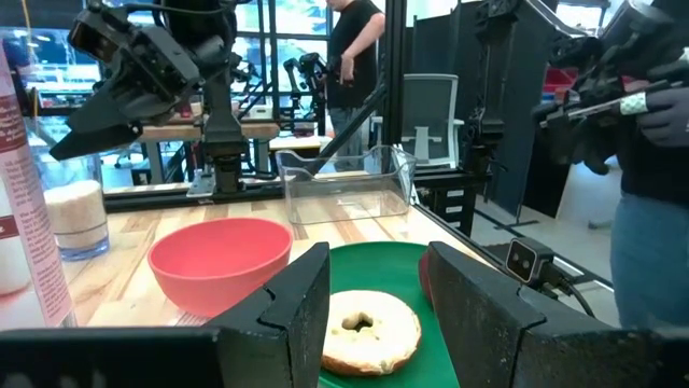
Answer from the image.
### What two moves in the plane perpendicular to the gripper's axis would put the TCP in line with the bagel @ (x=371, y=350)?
It's 0.010 m right and 0.166 m down in the gripper's frame.

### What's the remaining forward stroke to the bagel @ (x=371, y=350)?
Approximately 0.135 m.

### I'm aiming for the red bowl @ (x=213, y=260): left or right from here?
Easy: left.

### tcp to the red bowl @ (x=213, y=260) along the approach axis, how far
Around 0.283 m forward.

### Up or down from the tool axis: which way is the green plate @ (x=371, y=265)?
It's down in the gripper's frame.

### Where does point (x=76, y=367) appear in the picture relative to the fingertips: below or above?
Point (x=76, y=367) appears below the fingertips in the picture.

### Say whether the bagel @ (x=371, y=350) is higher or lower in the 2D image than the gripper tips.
In the 2D image, the bagel @ (x=371, y=350) appears lower than the gripper tips.

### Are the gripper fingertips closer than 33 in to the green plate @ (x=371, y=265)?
Yes.

